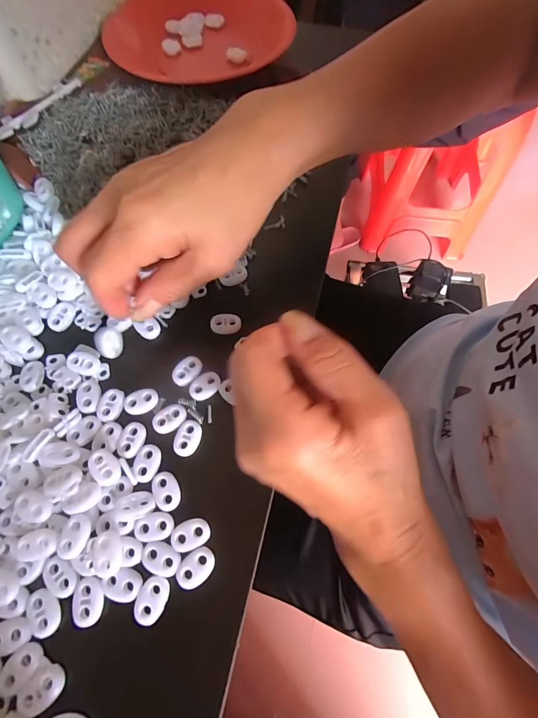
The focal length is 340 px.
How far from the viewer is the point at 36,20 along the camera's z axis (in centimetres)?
33.9

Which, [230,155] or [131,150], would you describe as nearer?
[230,155]

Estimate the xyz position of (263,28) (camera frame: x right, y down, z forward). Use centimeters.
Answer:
(-0.7, -42.5, 43.1)

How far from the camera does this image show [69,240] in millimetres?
182

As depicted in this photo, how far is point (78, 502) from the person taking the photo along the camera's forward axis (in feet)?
0.64

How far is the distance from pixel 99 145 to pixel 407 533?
1.321ft

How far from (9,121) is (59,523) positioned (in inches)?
15.04

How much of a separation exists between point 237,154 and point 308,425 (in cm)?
14.1

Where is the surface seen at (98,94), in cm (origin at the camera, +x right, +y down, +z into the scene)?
(-17.5, -27.3, 34.6)

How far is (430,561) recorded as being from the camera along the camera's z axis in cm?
14.7

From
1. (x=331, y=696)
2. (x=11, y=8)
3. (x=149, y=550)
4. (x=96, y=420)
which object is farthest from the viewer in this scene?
(x=331, y=696)

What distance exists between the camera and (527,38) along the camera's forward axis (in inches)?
8.19

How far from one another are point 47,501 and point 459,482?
0.867ft

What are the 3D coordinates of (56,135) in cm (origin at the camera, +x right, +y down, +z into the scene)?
(-20.5, -21.5, 32.3)

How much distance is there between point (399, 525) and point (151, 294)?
177 millimetres

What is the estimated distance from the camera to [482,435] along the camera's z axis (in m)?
0.22

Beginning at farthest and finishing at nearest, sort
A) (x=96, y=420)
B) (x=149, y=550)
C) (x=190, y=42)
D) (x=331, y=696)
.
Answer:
(x=331, y=696) > (x=190, y=42) > (x=96, y=420) > (x=149, y=550)

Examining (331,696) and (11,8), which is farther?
(331,696)

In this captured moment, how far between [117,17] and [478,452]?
521 millimetres

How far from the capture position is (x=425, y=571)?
14.7 cm

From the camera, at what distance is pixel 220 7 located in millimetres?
400

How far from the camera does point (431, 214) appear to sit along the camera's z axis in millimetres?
1064

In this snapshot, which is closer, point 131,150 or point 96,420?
point 96,420
